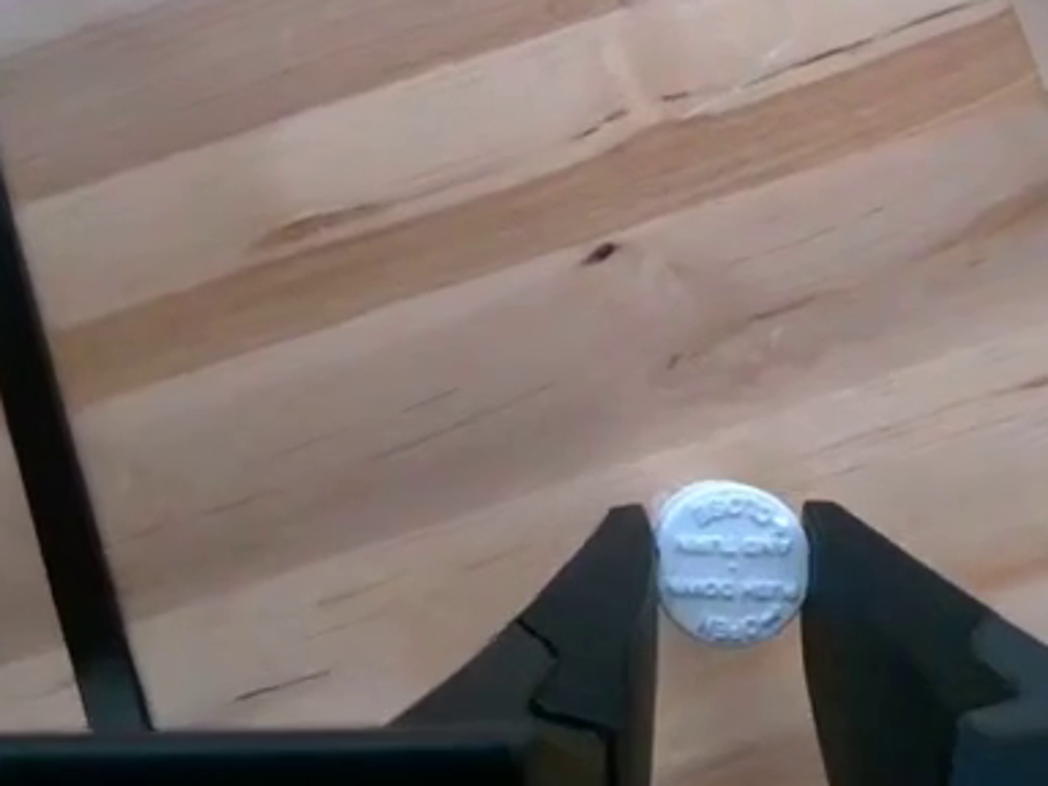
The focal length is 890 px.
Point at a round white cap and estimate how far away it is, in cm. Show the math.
Location: (732, 544)
Opposite edges: (732, 484), (732, 645)
Span in the image = 645 − 484 = 161 px
Real span ≈ 1.7 cm
Depth = focal length × real span / span in the image = 890 × 1.7 / 161 = 9.4 cm
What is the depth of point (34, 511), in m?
0.18
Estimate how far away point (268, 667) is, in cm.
17.4
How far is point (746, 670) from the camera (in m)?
0.17
